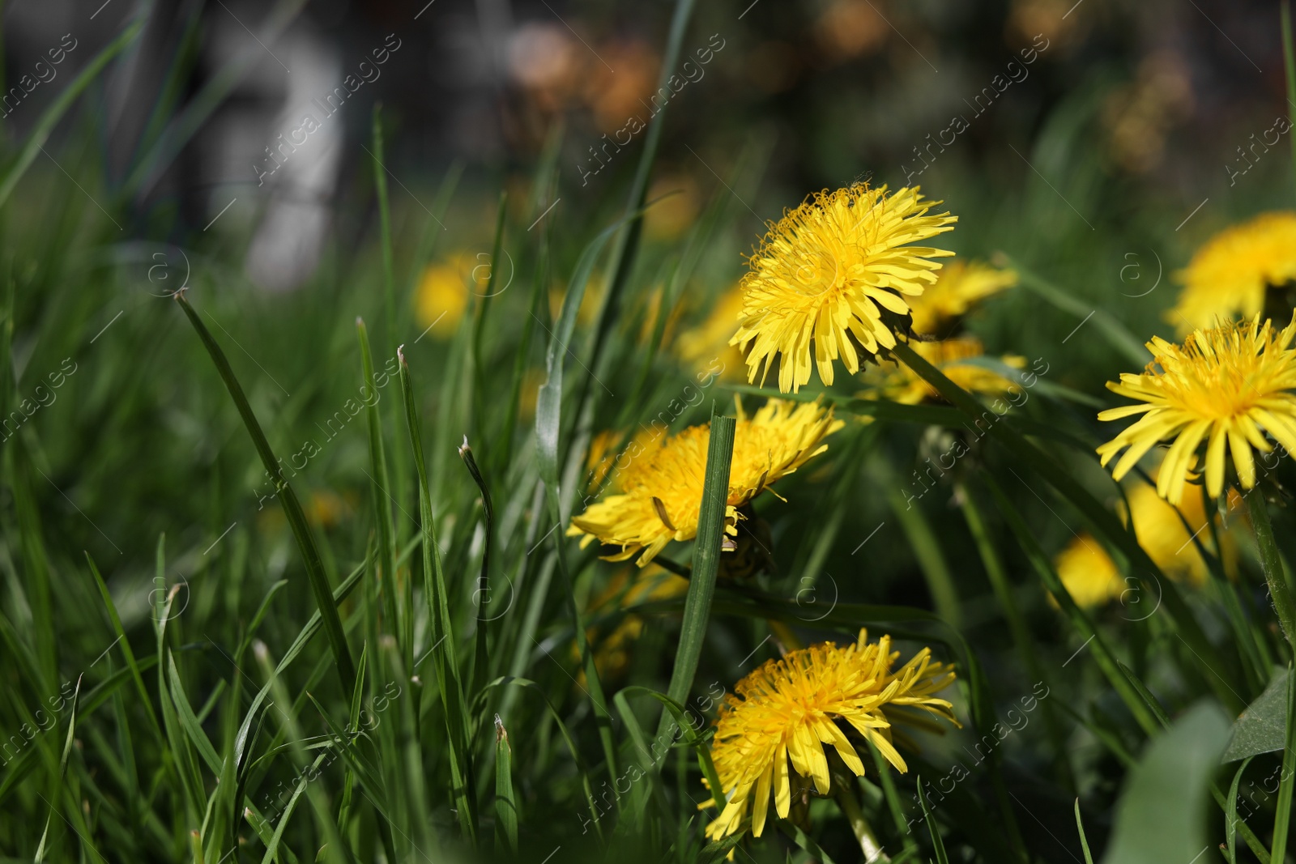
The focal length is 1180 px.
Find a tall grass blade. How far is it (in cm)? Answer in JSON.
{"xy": [440, 624], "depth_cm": 17.0}
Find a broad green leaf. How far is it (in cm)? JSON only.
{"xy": [1261, 723], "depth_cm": 16.3}
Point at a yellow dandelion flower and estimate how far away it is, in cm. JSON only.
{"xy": [684, 469], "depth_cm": 19.1}
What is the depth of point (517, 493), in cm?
23.4
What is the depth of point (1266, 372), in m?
0.155
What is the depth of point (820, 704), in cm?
16.6
